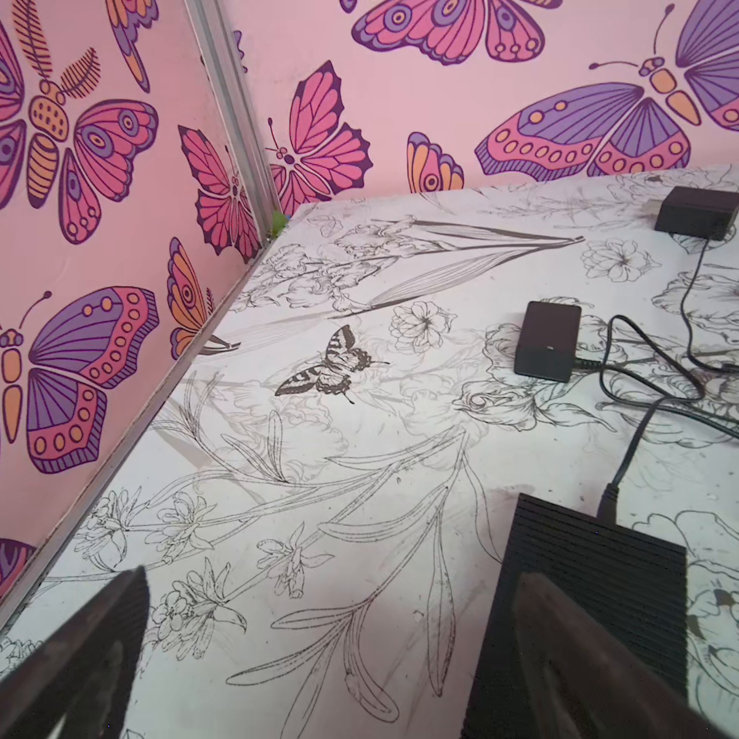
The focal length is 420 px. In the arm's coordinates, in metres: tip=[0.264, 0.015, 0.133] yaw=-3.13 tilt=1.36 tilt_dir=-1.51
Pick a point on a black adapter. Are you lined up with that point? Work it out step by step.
Black adapter: pixel (699, 214)
Where the gripper would land if lowered vertically: (385, 738)
Error right in the image ≈ 0.297 m
Error up in the image ≈ 0.295 m
Image right, in the arm's axes = (cos(yaw), sin(yaw)) = (cos(-3.13), sin(-3.13)) = (-1.000, -0.012)
Image up, in the arm's axes = (-sin(yaw), cos(yaw)) = (0.012, -1.000)
Move = error right × image right + error up × image up = 0.297 × (-1.000, -0.012) + 0.295 × (0.012, -1.000) = (-0.293, -0.299) m
New position = tip + move = (0.264, 0.015) + (-0.293, -0.299) = (-0.029, -0.284) m
Length of the move = √((-0.293)² + (-0.299)²) = 0.419 m
Lined up (within 0.02 m)? 0.419 ≥ 0.02, so no
